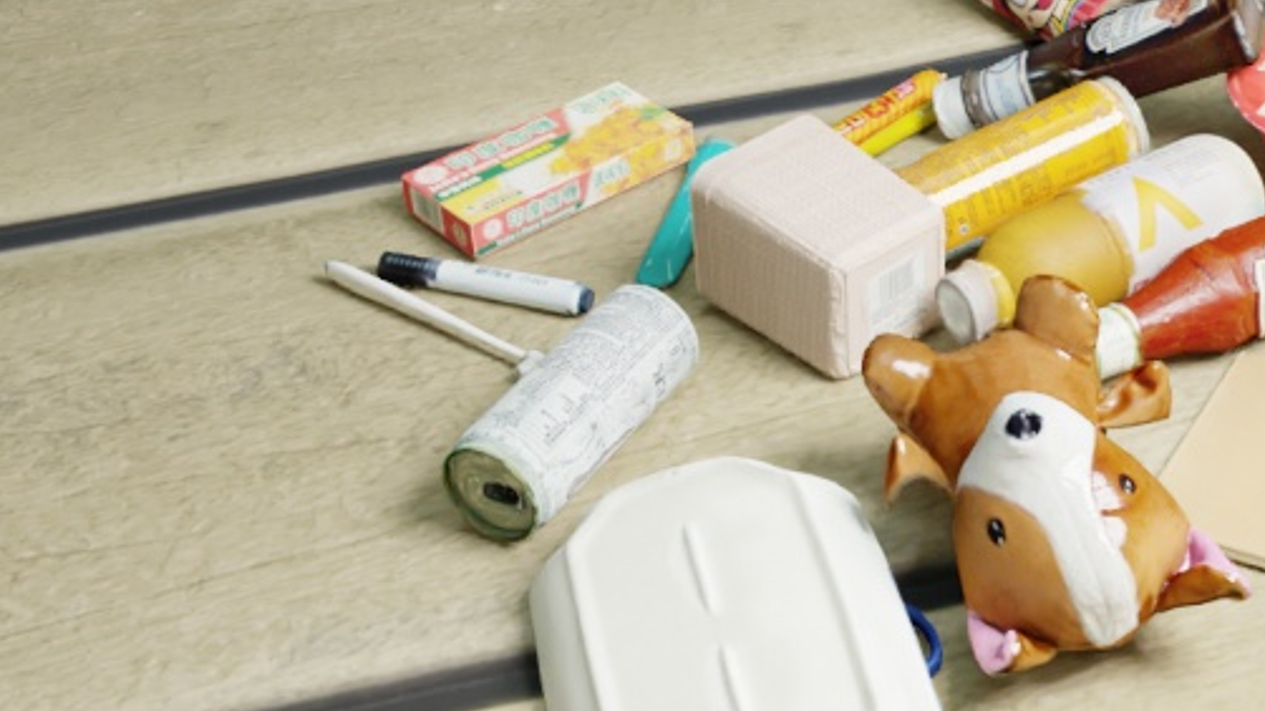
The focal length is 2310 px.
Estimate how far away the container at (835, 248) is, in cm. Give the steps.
Opposite edges: (701, 171), (927, 322)
Physical size across the view ~ 14.2 cm
Size in pixels = sqrt((927 - 701)**2 + (322 - 171)**2) = 272 px
Distance = focal length * physical size / size in pixels = 2310 * 14.2 / 272 = 120.6 cm
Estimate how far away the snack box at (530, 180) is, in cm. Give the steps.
Opposite edges: (420, 224), (674, 113)
Physical size across the view ~ 16.2 cm
Size in pixels = sqrt((674 - 420)**2 + (224 - 113)**2) = 277 px
Distance = focal length * physical size / size in pixels = 2310 * 16.2 / 277 = 135.1 cm
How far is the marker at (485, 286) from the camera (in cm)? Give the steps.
Opposite edges: (376, 264), (594, 303)
Physical size across the view ~ 12.1 cm
Size in pixels = sqrt((594 - 376)**2 + (303 - 264)**2) = 221 px
Distance = focal length * physical size / size in pixels = 2310 * 12.1 / 221 = 126.5 cm
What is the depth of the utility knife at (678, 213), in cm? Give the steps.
Opposite edges: (720, 139), (653, 288)
Physical size across the view ~ 9.3 cm
Size in pixels = sqrt((720 - 653)**2 + (288 - 139)**2) = 163 px
Distance = focal length * physical size / size in pixels = 2310 * 9.3 / 163 = 131.8 cm
